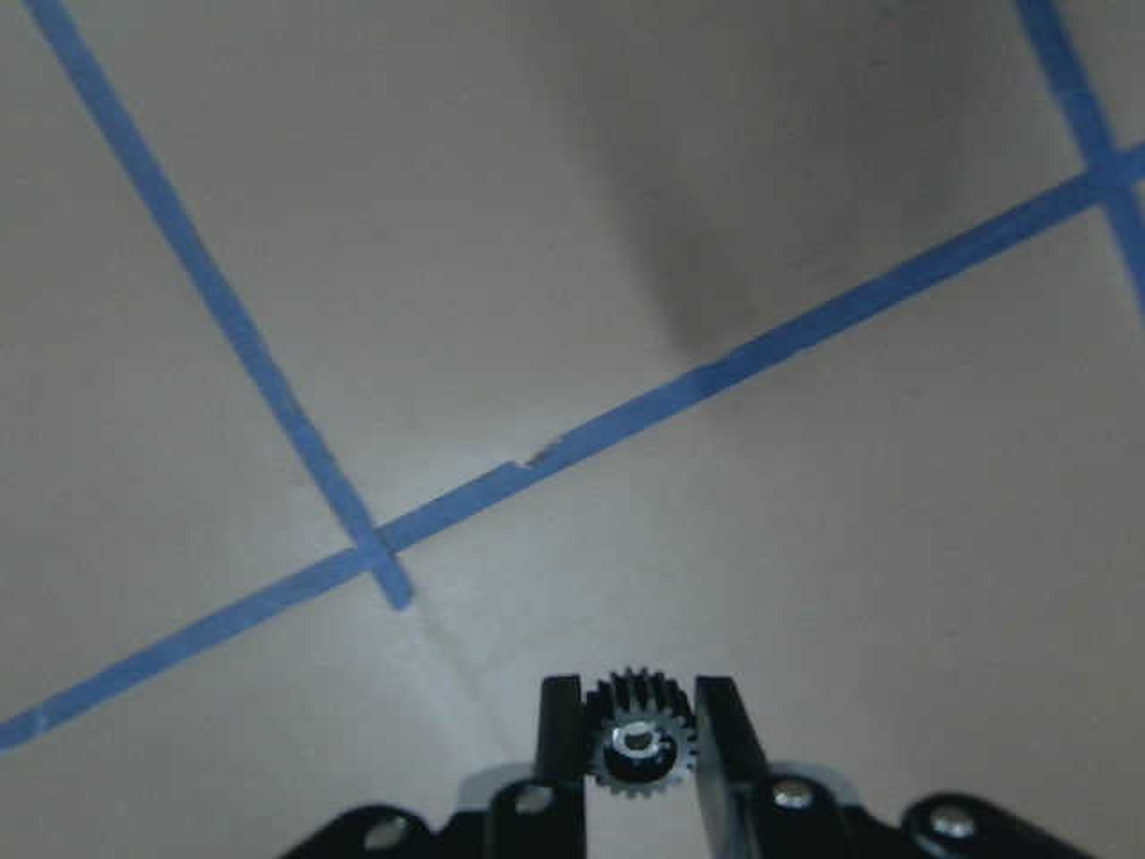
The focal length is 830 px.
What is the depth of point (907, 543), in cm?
26.2
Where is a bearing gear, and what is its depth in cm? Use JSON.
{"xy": [641, 723], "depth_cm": 14.4}
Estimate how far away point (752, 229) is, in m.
0.24
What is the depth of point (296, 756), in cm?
28.8
